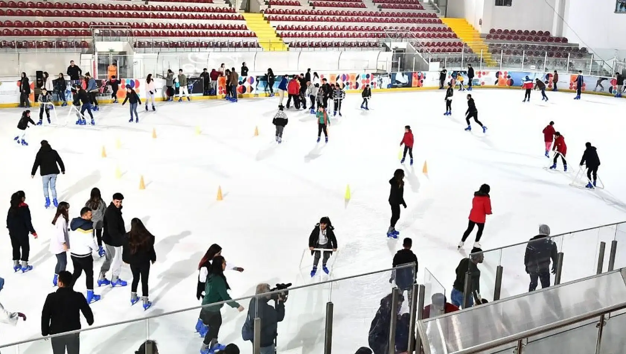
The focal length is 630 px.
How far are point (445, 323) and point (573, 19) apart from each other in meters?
41.0

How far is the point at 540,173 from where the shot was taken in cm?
1639

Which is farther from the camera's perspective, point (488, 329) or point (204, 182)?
point (204, 182)

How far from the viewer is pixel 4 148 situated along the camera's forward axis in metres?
16.7

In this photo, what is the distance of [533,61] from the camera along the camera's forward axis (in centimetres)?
3481

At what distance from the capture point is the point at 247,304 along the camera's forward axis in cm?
600

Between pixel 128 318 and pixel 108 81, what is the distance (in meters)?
18.6

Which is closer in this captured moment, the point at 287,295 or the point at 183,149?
the point at 287,295

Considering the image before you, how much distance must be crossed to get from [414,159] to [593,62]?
20736mm

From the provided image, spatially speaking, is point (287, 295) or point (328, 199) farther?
point (328, 199)

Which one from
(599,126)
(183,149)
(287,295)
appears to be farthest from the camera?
(599,126)

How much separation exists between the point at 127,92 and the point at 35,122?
308 centimetres

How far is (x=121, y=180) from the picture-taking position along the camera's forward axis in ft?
47.1

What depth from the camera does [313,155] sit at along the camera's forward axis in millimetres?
17500

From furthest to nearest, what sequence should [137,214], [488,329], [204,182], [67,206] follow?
[204,182] → [137,214] → [67,206] → [488,329]

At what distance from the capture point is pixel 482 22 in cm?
4203

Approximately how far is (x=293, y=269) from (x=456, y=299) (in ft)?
9.45

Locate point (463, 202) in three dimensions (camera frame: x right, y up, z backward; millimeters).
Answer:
(3252, -551, -13688)

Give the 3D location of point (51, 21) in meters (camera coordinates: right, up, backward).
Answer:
(-12.29, 7.31, -29.75)

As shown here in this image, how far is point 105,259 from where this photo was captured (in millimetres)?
9109

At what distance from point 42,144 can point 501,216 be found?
354 inches

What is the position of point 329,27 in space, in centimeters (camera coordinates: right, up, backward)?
(95, 878, -3712)

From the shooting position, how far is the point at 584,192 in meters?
14.7
